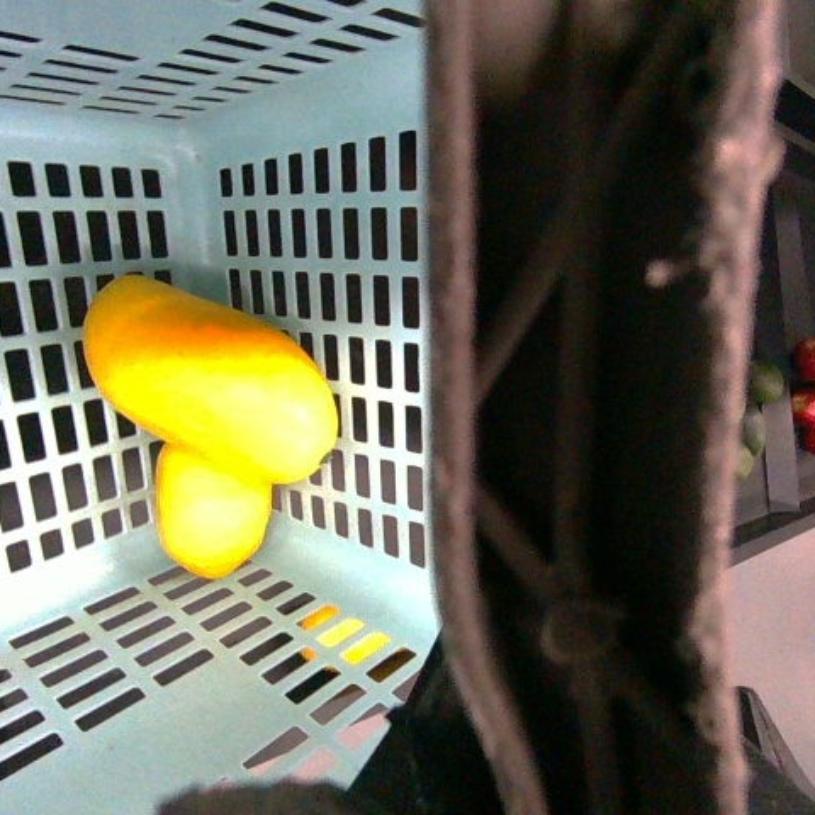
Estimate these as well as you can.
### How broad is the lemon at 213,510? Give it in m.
It measures about 0.051m.

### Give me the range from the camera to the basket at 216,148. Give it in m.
Depth: 0.297m.

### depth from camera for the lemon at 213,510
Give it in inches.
11.8in.

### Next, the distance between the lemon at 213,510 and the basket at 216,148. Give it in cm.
Looks like 16.0cm.

